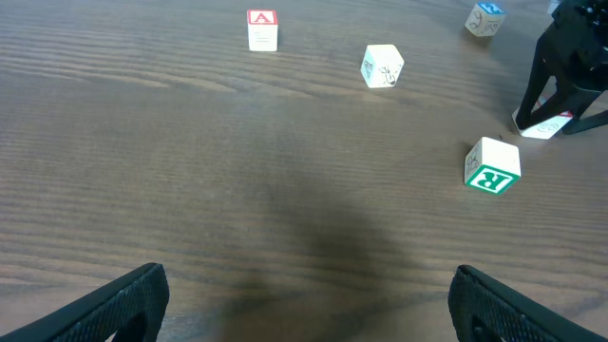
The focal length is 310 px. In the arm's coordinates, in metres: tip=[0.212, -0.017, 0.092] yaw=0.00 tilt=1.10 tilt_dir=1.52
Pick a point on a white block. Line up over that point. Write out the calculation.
White block: at (262, 20)
Going straight down, the gripper lands at: (285, 335)
Error right in the picture ≈ -0.039 m
Error up in the picture ≈ 0.279 m
Picture right, in the arm's axes = (cos(yaw), sin(yaw)) = (cos(0.00), sin(0.00)) = (1.000, 0.000)
Picture up, in the arm's axes = (-sin(yaw), cos(yaw)) = (0.000, 1.000)
Move = error right × picture right + error up × picture up = -0.039 × (1.000, 0.000) + 0.279 × (0.000, 1.000) = (-0.039, 0.279) m
Target = tip + move = (0.212, -0.017) + (-0.039, 0.279) = (0.173, 0.262) m
Distance to move = √((-0.039)² + 0.279²) = 0.282 m
Already lined up (within 0.02 m)? 0.282 ≥ 0.02, so no
